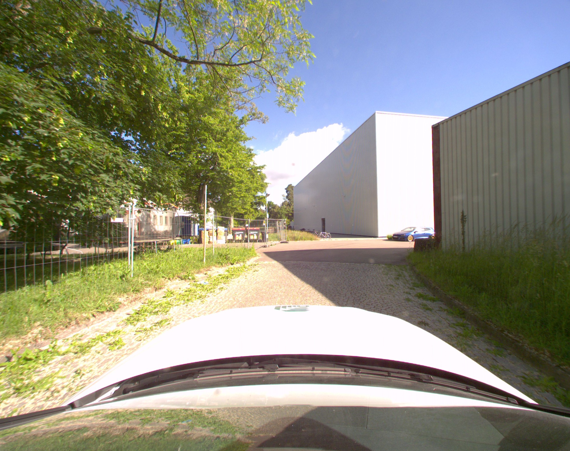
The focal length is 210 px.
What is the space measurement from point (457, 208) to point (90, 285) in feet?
36.9

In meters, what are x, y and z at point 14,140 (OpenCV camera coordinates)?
(-3.61, -1.08, 2.80)

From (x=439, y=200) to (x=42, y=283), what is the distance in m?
12.8

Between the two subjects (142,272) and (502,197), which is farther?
(502,197)

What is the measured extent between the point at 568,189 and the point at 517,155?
1.55 metres

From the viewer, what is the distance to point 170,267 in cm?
619

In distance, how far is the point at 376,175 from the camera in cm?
2479

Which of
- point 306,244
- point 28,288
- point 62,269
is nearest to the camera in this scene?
point 28,288

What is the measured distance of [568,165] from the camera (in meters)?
5.33

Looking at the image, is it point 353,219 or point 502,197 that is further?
point 353,219

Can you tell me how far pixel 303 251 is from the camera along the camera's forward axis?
1210cm

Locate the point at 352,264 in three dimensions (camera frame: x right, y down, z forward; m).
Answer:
(2.37, 1.48, 7.98)

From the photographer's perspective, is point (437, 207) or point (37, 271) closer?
point (37, 271)

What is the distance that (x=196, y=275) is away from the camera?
613cm

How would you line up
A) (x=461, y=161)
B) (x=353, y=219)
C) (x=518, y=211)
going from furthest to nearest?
(x=353, y=219)
(x=461, y=161)
(x=518, y=211)

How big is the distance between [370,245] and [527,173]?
32.4 ft

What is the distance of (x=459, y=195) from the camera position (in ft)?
26.7

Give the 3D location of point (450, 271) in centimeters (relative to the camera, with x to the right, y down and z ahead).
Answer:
(404, 118, 533)

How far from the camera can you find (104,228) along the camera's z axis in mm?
6836

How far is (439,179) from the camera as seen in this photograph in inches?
352

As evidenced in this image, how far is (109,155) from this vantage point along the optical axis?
3.29 metres

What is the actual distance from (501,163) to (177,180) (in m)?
10.1

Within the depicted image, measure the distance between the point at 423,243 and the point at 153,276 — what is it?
9971 mm
